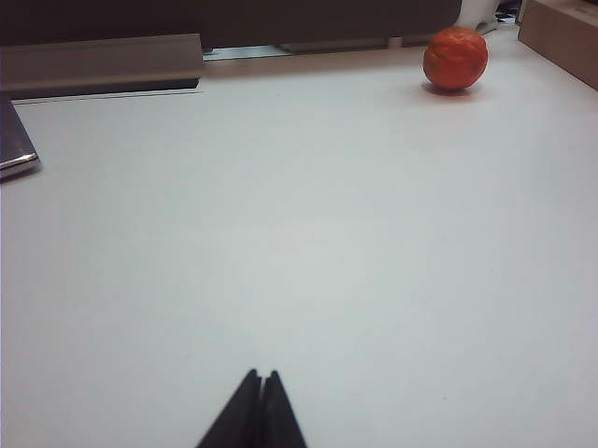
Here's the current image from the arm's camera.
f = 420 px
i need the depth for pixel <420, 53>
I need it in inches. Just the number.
27.5
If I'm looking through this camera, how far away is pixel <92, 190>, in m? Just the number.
0.403
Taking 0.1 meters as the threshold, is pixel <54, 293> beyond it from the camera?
Yes
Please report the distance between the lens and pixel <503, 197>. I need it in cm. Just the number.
36.0
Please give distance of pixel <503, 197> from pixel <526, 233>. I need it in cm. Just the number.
5.0
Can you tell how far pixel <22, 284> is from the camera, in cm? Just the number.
30.3
